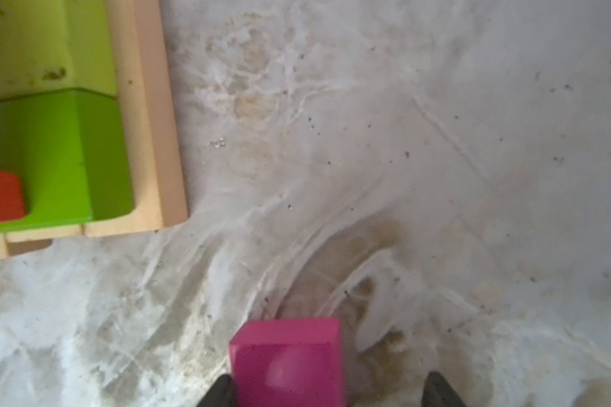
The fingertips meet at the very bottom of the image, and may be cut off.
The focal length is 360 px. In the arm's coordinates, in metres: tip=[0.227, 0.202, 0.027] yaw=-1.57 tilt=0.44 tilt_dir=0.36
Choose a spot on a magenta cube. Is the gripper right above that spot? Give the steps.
Magenta cube: at (287, 352)
Where the gripper would land: (326, 394)
Error right in the picture ≈ -0.010 m
Error up in the picture ≈ 0.011 m
Picture right, in the arm's axes = (cos(yaw), sin(yaw)) = (cos(-1.57), sin(-1.57)) = (0.001, -1.000)
Picture up, in the arm's axes = (-sin(yaw), cos(yaw)) = (1.000, 0.001)
Move = error right × picture right + error up × picture up = -0.010 × (0.001, -1.000) + 0.011 × (1.000, 0.001) = (0.011, 0.010) m
Target = tip + move = (0.227, 0.202) + (0.011, 0.010) = (0.238, 0.212) m
Distance to move = √(0.011² + 0.010²) = 0.015 m
Lined up (within 0.02 m)? 0.015 < 0.02, so yes
